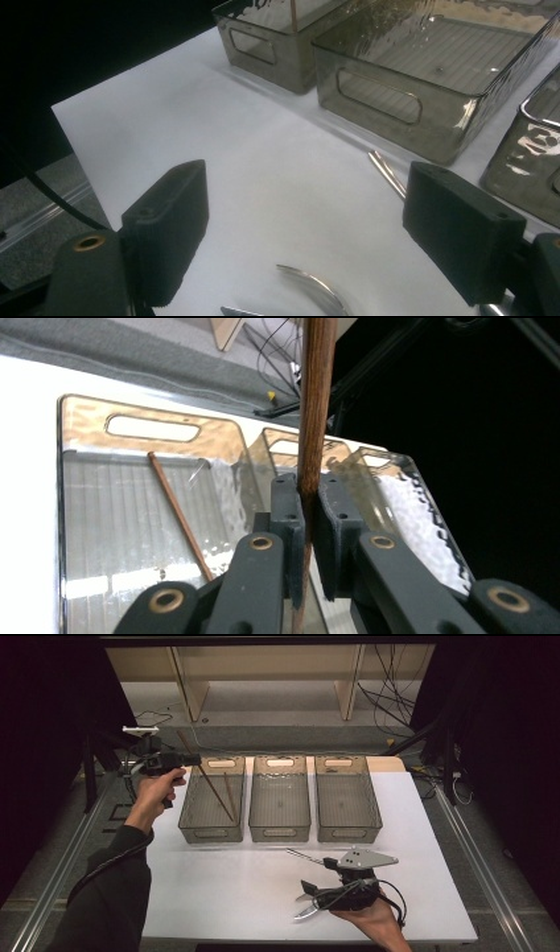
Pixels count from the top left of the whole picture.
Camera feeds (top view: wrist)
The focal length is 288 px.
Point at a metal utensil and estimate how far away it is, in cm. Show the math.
Pixel: (315, 284)
Edge pixels: (307, 297), (321, 281)
Size in the image = sqrt((321 - 307)^2 + (297 - 281)^2) = 21 px
True size ≈ 1.4 cm
Distance from the camera = focal length * true size / size in the image = 288 * 1.4 / 21 = 19.2 cm
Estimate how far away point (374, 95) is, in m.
0.26
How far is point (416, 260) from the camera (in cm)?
19.9
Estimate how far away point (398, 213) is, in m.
0.23
